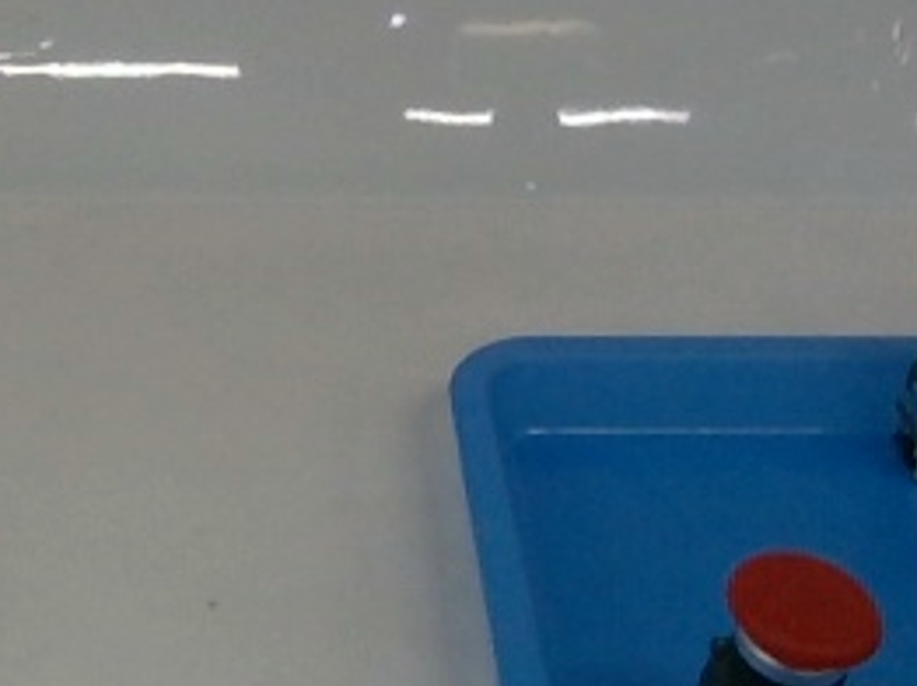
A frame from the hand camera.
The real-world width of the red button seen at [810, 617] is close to 3.7 cm.
